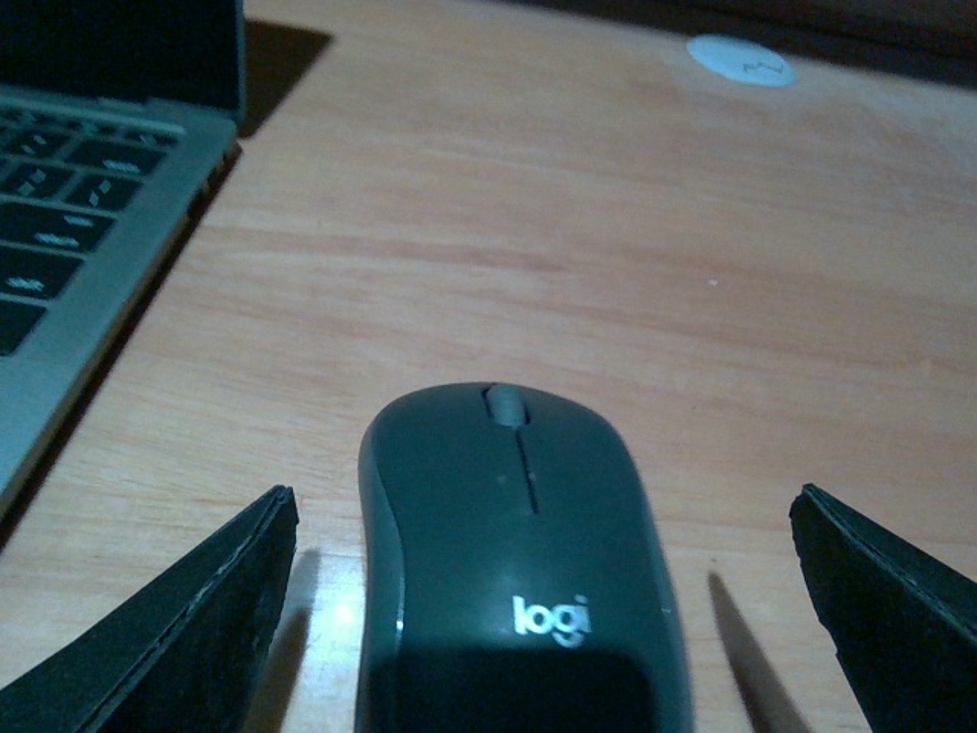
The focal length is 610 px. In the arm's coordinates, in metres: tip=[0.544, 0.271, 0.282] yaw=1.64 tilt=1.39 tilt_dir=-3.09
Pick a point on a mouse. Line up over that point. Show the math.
Mouse: pixel (519, 567)
Going straight down, the gripper lands at: (535, 516)
Gap right in the picture ≈ -0.003 m
Gap up in the picture ≈ -0.009 m
Picture right, in the arm's axes = (cos(yaw), sin(yaw)) = (cos(1.64), sin(1.64)) = (-0.069, 0.998)
Picture up, in the arm's axes = (-sin(yaw), cos(yaw)) = (-0.998, -0.069)
Move = gap right · picture right + gap up · picture up = -0.003 · (-0.069, 0.998) + (-0.009) · (-0.998, -0.069) = (0.009, -0.002) m
Goal = tip + move = (0.544, 0.271) + (0.009, -0.002) = (0.553, 0.269) m
Length of the move = √(0.009² + (-0.002)²) = 0.009 m
Lined up before moving (within 0.02 m)? 0.009 < 0.02, so yes
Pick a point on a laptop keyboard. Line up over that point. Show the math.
Laptop keyboard: pixel (69, 246)
Going straight down, the gripper lands at: (535, 516)
Gap right in the picture ≈ -0.122 m
Gap up in the picture ≈ 0.084 m
Picture right, in the arm's axes = (cos(yaw), sin(yaw)) = (cos(1.64), sin(1.64)) = (-0.069, 0.998)
Picture up, in the arm's axes = (-sin(yaw), cos(yaw)) = (-0.998, -0.069)
Move = gap right · picture right + gap up · picture up = -0.122 · (-0.069, 0.998) + 0.084 · (-0.998, -0.069) = (-0.075, -0.128) m
Goal = tip + move = (0.544, 0.271) + (-0.075, -0.128) = (0.469, 0.143) m
Length of the move = √((-0.075)² + (-0.128)²) = 0.148 m
Lined up before moving (within 0.02 m)? 0.148 ≥ 0.02, so no
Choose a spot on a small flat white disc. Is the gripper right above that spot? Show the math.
Small flat white disc: pixel (741, 58)
Going straight down, the gripper lands at: (535, 516)
Gap right in the picture ≈ 0.147 m
Gap up in the picture ≈ 0.352 m
Picture right, in the arm's axes = (cos(yaw), sin(yaw)) = (cos(1.64), sin(1.64)) = (-0.069, 0.998)
Picture up, in the arm's axes = (-sin(yaw), cos(yaw)) = (-0.998, -0.069)
Move = gap right · picture right + gap up · picture up = 0.147 · (-0.069, 0.998) + 0.352 · (-0.998, -0.069) = (-0.361, 0.122) m
Goal = tip + move = (0.544, 0.271) + (-0.361, 0.122) = (0.183, 0.393) m
Length of the move = √((-0.361)² + 0.122²) = 0.381 m
Lined up (within 0.02 m)? 0.381 ≥ 0.02, so no
